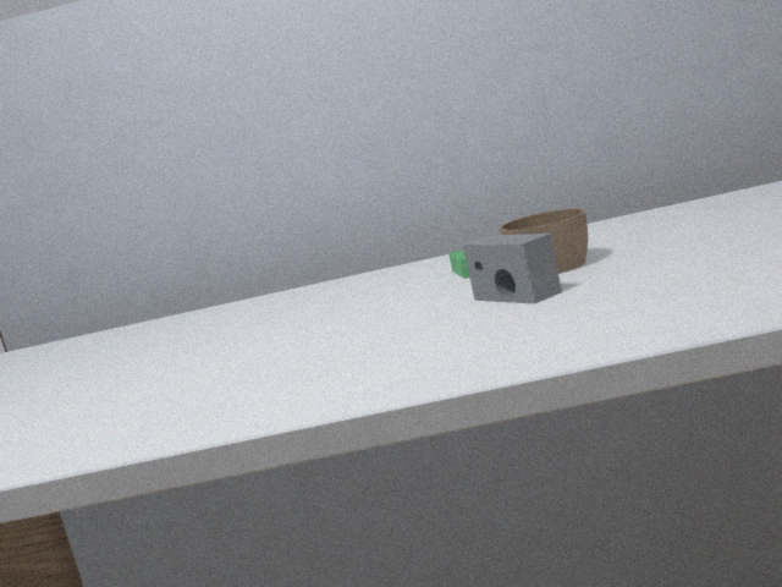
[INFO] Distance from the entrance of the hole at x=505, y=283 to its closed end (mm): 22 mm
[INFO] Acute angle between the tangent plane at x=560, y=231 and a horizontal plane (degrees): 88°
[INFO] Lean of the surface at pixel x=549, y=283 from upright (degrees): 0°
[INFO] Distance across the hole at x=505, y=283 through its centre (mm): 32 mm
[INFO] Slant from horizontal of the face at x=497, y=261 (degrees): 90°
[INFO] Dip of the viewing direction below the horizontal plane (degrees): 11°
